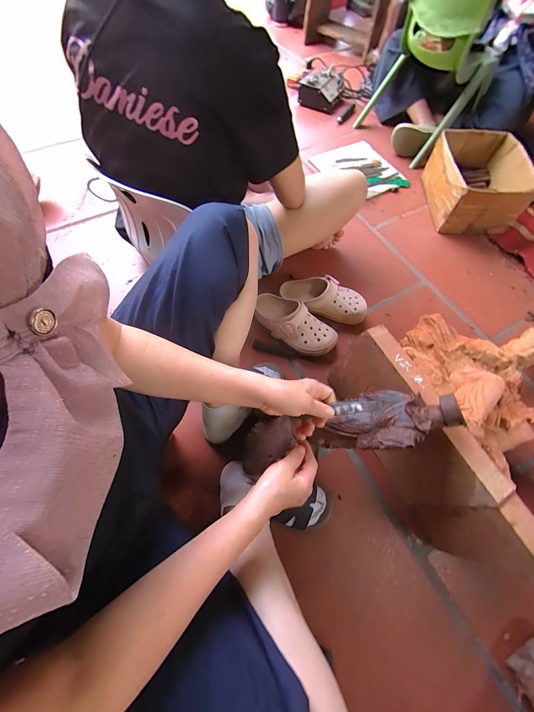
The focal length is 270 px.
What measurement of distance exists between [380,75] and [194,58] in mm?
1325

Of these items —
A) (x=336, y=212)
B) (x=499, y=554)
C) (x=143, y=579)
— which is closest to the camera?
(x=143, y=579)

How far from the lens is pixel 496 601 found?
50.6 cm

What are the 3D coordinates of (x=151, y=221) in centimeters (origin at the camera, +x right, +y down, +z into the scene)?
(-25.8, -29.9, 59.5)

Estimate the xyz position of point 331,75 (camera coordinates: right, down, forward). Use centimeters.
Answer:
(30.3, -131.9, 125.2)

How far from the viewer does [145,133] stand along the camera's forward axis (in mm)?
446

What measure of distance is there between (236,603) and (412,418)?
333 mm

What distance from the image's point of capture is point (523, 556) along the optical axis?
371 millimetres

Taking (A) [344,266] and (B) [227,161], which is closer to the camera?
(B) [227,161]

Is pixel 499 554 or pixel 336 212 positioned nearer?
pixel 499 554

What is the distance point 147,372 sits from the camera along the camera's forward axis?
0.34 meters

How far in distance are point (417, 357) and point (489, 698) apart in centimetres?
58.8

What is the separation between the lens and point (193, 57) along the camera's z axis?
0.38m

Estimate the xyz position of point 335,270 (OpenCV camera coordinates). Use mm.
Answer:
(225, -282, 880)

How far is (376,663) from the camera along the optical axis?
1.461 feet

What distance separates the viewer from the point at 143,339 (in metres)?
0.34

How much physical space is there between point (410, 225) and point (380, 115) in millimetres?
687

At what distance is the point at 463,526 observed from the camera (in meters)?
0.45

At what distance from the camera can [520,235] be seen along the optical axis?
0.89 metres

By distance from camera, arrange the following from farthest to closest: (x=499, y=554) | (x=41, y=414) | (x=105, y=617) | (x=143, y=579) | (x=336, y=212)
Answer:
(x=336, y=212), (x=499, y=554), (x=143, y=579), (x=105, y=617), (x=41, y=414)

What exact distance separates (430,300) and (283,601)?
809 mm

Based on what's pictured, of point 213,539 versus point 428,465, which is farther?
point 428,465

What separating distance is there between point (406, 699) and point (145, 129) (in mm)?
1046
